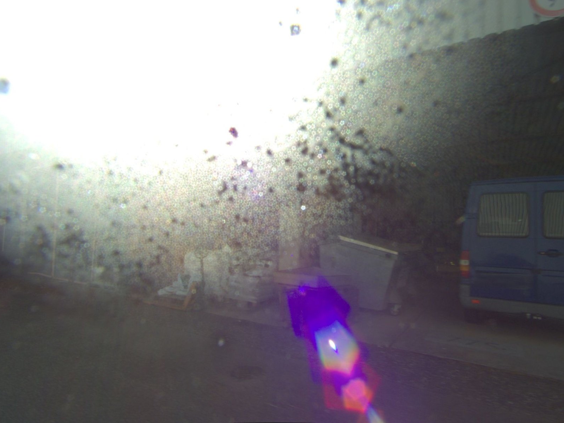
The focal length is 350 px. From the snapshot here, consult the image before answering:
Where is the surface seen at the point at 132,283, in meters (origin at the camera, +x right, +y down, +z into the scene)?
(-3.44, 1.58, 7.83)

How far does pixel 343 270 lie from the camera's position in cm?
672

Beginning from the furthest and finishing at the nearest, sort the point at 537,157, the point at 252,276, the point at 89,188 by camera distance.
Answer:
1. the point at 89,188
2. the point at 537,157
3. the point at 252,276

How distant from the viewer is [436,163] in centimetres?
1490

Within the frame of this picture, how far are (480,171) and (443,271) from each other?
19.2ft

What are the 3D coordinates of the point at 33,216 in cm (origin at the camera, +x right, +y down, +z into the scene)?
(-794, 16, 1083)

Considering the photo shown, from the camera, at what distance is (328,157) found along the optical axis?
1492 centimetres

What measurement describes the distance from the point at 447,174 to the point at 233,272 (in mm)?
12827

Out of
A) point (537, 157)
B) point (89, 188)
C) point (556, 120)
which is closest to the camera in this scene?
point (556, 120)

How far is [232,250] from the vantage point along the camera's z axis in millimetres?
7782

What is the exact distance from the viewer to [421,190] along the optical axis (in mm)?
18290

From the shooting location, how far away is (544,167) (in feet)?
46.8

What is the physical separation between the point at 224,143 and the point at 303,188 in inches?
327

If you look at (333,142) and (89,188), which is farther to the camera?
(89,188)

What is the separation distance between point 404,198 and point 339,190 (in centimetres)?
369

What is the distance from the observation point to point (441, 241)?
45.7ft

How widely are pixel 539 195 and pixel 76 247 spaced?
1014 centimetres

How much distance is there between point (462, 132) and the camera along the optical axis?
11.6 meters

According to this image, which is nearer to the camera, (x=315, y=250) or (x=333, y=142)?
(x=315, y=250)

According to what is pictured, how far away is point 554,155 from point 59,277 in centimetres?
1695

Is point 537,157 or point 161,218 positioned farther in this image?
point 537,157

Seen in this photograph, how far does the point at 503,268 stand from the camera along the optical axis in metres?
5.05

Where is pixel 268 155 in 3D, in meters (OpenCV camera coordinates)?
(-0.63, -2.41, 15.47)
